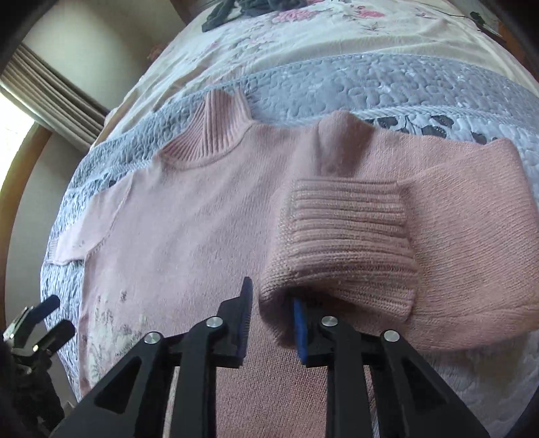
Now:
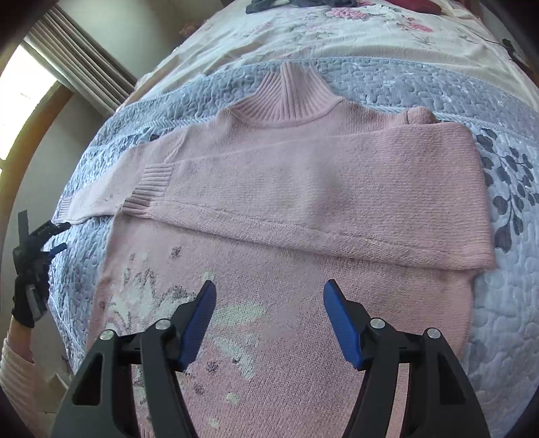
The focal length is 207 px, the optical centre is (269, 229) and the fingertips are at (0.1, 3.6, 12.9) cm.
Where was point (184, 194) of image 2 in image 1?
[128, 241]
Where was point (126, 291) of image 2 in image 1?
[97, 327]
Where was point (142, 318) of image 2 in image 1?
[107, 349]
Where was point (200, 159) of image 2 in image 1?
[141, 207]
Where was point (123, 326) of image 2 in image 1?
[97, 355]
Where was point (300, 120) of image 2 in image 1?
[216, 155]
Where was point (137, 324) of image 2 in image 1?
[104, 354]
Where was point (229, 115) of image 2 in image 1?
[159, 160]
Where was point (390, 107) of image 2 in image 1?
[312, 118]
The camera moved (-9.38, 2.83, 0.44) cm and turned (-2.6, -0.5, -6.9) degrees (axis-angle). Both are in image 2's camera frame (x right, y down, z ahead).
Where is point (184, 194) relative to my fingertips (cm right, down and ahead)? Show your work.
In image 1: (128, 241)
Lens distortion: too large to triangulate
Estimated depth: about 25.0 cm
Right of the camera: about -11.1 cm
Down from the camera: about -4.6 cm
From the fingertips = (right, down, depth) - fingertips = (-11.1, -4.6, 25.0) - (0.1, 3.6, 12.9) = (-11.2, -8.2, 12.1) cm
Would the fingertips close on that exact spot? no
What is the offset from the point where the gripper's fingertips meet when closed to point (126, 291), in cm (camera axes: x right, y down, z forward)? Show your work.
In image 1: (97, 327)
Lens distortion: too large to triangulate
Estimated depth: about 21.0 cm
Right of the camera: about -18.3 cm
Down from the camera: about 7.9 cm
From the fingertips = (right, down, depth) - fingertips = (-18.3, 7.9, 21.0) - (0.1, 3.6, 12.9) = (-18.4, 4.3, 8.1) cm
Would the fingertips close on that exact spot? no
